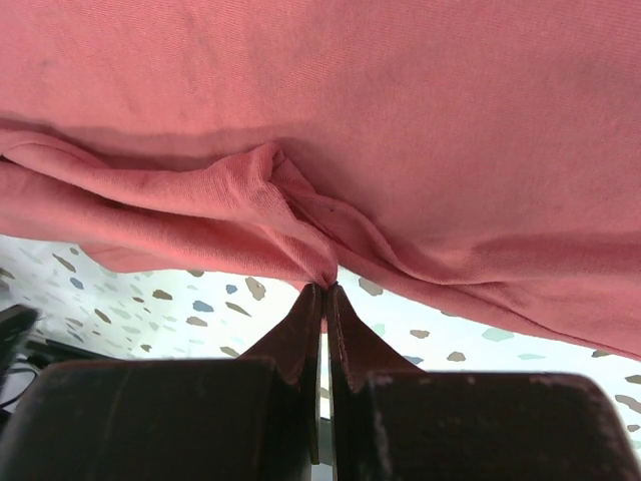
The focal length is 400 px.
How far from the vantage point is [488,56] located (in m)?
0.103

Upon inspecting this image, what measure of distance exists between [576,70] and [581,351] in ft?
0.416

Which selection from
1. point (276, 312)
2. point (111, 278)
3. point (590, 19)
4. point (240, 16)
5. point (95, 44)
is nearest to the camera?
point (590, 19)

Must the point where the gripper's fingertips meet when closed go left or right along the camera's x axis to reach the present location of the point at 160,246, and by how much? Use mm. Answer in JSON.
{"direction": "left", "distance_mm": 71}

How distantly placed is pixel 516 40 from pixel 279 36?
0.065 meters

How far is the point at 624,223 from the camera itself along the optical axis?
0.123 m

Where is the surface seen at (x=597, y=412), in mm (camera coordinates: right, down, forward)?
(22, 13, 31)

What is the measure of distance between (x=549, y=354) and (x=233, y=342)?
7.92 inches

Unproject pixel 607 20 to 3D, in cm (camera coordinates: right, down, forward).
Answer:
(6.4, -5.2, 9.0)

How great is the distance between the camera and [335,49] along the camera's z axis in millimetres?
114

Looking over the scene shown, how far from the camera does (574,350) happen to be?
0.568 ft

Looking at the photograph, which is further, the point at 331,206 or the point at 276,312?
the point at 276,312

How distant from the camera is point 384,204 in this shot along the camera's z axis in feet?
0.484

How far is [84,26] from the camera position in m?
0.136

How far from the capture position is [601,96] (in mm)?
101

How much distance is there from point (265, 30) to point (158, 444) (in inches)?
4.65

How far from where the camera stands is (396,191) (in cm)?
14.2

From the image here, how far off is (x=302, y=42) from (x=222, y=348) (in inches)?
9.50

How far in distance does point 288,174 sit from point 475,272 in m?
0.078

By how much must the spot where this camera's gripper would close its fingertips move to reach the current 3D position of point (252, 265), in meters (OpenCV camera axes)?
(-0.030, -0.010, 0.013)

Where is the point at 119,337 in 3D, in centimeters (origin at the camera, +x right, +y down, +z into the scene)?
(-19.3, 8.4, 36.2)

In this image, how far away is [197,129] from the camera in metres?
0.153

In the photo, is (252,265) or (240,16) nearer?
(240,16)

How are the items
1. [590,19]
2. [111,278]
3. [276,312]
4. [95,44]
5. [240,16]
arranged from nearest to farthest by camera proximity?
1. [590,19]
2. [240,16]
3. [95,44]
4. [276,312]
5. [111,278]

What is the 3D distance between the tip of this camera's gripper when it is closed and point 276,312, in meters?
0.091

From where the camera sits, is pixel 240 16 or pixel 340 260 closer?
pixel 240 16

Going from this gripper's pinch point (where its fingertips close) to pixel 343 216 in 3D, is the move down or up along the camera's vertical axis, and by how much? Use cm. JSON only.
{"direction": "up", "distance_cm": 2.9}
